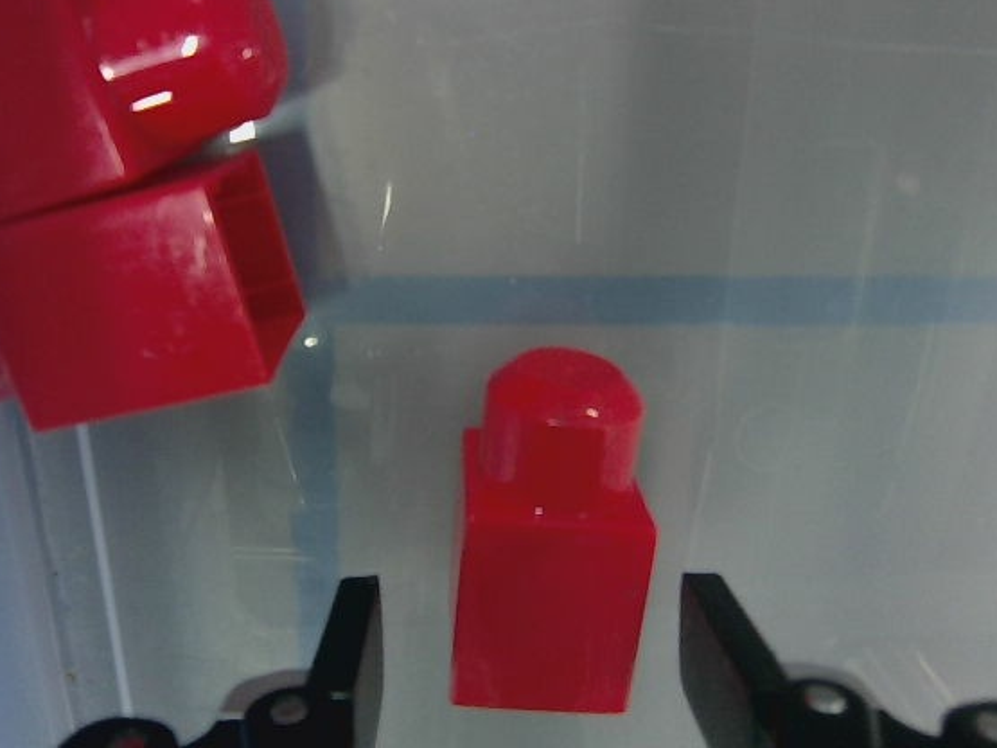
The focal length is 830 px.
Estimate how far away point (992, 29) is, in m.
0.140
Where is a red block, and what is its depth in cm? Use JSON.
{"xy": [557, 551], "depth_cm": 12.6}
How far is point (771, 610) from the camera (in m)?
0.178
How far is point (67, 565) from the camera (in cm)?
16.7
